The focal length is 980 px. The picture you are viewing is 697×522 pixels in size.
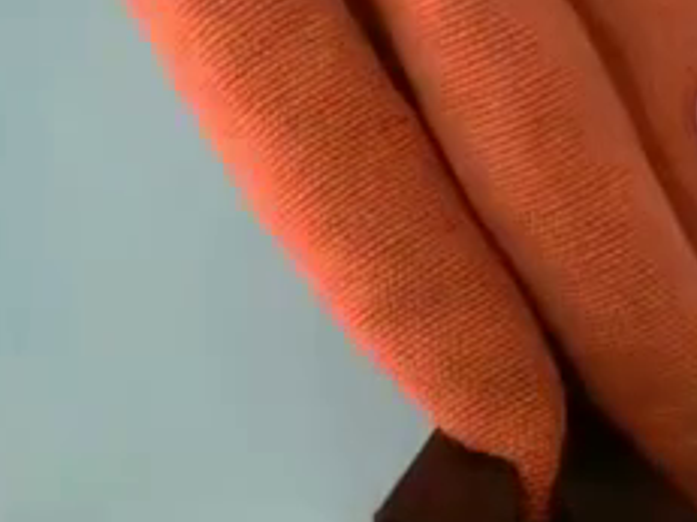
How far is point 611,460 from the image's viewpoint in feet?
0.280

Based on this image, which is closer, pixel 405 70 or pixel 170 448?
pixel 405 70

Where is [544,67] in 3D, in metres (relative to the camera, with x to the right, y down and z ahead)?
(0.019, -0.018, 0.091)

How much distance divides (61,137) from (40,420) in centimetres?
8.0

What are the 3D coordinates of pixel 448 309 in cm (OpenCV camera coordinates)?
(1.0, 0.5, 9.2)

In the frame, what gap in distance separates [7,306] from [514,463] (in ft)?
0.552

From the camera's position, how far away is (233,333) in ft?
0.533

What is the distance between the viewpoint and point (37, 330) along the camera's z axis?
219 millimetres

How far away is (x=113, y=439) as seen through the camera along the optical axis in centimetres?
20.8

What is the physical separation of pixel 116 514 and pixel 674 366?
15.8 centimetres

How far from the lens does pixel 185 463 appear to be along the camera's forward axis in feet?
0.614

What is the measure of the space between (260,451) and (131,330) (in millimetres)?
39

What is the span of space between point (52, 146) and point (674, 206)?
12.8cm

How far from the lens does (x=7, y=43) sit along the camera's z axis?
18.9cm

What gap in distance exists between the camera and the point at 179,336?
0.576ft

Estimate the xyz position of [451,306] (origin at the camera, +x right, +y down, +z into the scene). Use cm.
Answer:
(1.0, 0.4, 9.2)

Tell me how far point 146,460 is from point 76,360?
2.7 cm

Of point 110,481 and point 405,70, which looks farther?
point 110,481

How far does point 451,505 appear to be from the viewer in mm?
77

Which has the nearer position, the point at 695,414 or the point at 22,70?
the point at 695,414

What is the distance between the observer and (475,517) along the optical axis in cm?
7.5
